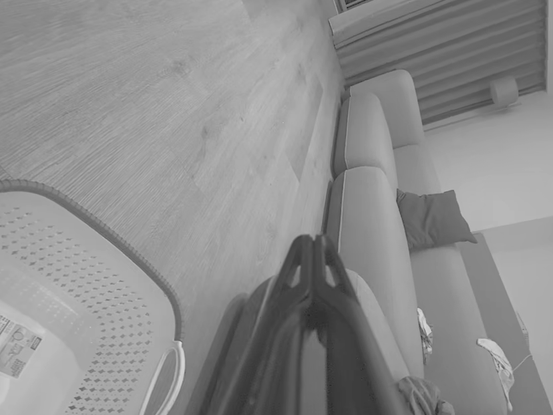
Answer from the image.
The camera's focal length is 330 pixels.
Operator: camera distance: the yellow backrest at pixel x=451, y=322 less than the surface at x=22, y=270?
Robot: No.
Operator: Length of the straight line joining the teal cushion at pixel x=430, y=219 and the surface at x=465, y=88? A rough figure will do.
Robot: 2.3 meters.
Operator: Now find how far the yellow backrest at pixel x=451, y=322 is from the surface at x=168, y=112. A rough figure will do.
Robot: 1.5 meters.
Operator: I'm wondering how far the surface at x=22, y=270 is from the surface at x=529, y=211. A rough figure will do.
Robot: 2.7 meters.
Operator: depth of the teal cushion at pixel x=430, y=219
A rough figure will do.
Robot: 1.9 meters.
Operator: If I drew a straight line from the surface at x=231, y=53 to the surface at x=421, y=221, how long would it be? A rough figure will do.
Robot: 1.4 meters.
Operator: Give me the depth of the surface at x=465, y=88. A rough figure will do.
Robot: 3.3 meters.
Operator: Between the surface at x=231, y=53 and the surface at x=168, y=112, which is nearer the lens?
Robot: The surface at x=168, y=112.
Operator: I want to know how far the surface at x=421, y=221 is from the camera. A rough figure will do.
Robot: 1.9 meters.
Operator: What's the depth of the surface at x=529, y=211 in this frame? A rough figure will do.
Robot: 2.1 meters.
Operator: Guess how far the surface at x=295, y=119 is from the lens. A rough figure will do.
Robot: 1.6 meters.
